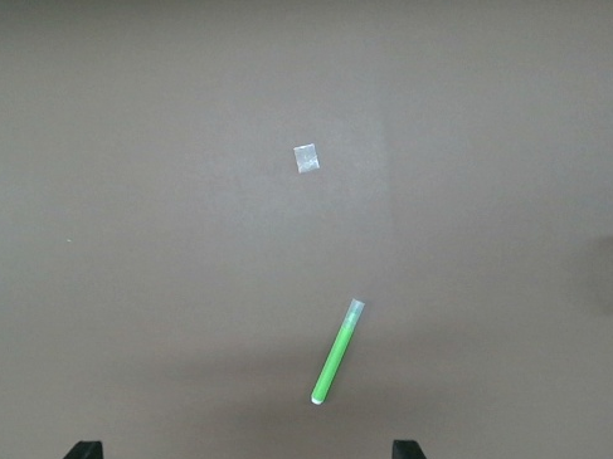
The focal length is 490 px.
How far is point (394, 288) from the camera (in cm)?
57.2
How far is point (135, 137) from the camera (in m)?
0.580
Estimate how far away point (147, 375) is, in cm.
59.7
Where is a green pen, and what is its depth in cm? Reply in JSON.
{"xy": [346, 330], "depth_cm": 57.3}
